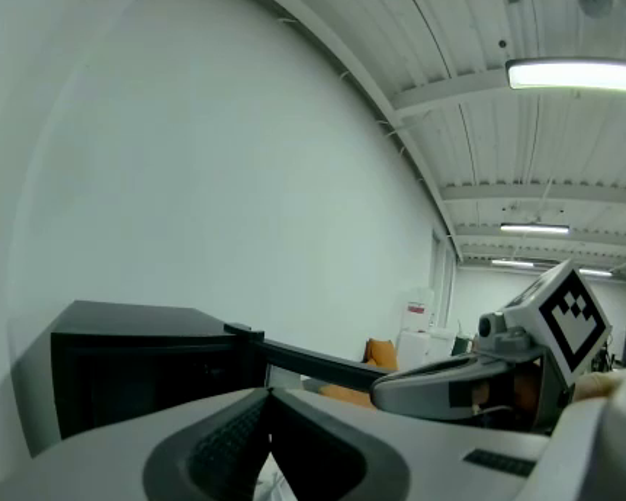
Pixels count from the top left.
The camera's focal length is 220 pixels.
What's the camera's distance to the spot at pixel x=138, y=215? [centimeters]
Approximately 52.6cm.
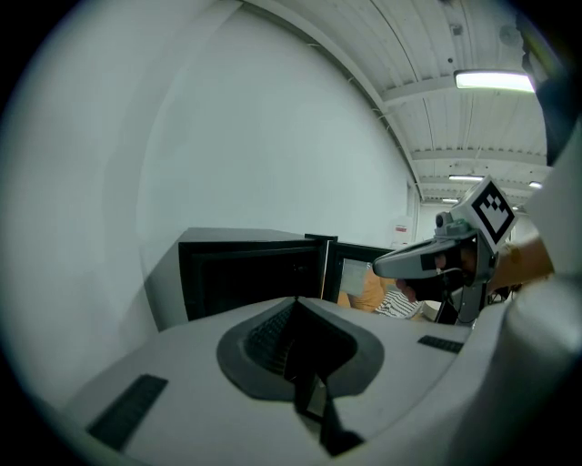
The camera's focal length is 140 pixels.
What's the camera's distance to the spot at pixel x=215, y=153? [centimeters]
Approximately 47.5cm.
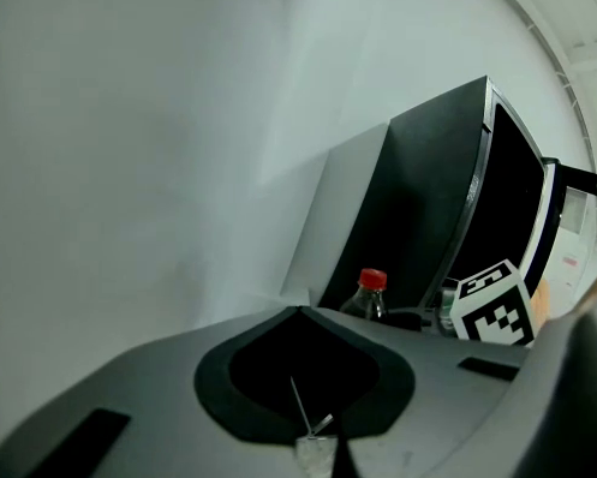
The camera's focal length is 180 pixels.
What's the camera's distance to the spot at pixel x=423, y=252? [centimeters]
Approximately 29.3cm.
